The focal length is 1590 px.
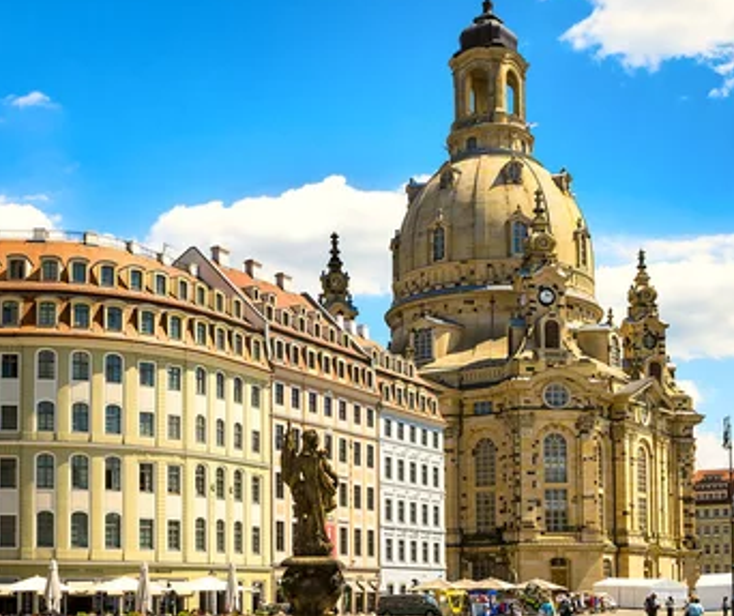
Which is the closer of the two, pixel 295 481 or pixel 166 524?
pixel 295 481

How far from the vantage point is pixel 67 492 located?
75.3 m

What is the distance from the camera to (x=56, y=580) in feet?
227

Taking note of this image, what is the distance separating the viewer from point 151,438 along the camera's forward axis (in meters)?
78.9

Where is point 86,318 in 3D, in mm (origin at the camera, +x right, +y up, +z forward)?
(-13412, -515, 76560)

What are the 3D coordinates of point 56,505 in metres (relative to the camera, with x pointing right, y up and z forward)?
(-14.51, -9.25, 74.87)

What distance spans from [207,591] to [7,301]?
1694 cm

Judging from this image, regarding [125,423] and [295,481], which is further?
[125,423]

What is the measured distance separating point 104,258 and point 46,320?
541cm

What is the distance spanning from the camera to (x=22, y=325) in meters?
75.6

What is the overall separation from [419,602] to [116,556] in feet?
79.0

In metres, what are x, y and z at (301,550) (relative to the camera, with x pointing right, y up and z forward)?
(-1.38, -5.13, 33.70)

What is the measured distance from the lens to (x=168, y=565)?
78359 mm

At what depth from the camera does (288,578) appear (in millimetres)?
33266

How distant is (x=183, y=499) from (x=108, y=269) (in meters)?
12.1

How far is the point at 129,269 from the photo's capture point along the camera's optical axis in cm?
7944

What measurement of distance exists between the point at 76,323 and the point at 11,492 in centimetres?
849

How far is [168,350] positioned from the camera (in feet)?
260

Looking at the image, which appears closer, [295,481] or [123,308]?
[295,481]

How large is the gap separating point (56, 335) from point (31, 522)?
8767 millimetres

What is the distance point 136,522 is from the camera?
254 ft
